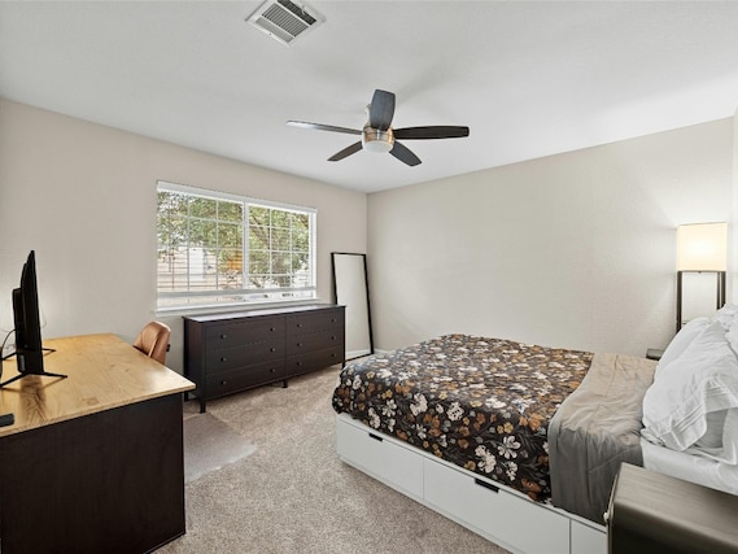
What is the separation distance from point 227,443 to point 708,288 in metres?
4.10

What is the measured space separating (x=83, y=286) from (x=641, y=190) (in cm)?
508

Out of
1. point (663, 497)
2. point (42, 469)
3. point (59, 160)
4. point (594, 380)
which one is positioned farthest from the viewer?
point (59, 160)

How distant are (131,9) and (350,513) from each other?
111 inches

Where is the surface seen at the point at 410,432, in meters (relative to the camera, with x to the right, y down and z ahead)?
(0.24, 0.90, 2.04)

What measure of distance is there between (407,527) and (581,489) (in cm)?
92

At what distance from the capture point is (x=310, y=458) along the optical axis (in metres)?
2.53

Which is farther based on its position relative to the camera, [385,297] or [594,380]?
[385,297]

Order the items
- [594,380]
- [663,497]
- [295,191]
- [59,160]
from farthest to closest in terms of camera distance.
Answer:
[295,191] → [59,160] → [594,380] → [663,497]

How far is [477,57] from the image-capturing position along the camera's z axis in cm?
207

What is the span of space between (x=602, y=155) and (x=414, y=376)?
9.92 feet

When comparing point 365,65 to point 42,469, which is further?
point 365,65

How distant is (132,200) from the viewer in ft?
11.0

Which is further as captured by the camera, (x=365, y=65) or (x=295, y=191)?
(x=295, y=191)

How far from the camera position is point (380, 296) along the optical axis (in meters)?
5.51

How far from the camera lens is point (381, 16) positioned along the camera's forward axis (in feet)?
5.76

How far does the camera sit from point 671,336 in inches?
123

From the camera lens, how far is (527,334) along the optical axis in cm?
398

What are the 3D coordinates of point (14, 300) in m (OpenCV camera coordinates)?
(-1.96, 0.13, 2.02)

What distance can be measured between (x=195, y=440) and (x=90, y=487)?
131cm

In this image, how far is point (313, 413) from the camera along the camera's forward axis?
3.30 metres

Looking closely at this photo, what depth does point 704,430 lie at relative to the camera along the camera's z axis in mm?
1183

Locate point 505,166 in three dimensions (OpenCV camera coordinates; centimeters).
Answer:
(162, -131, 415)
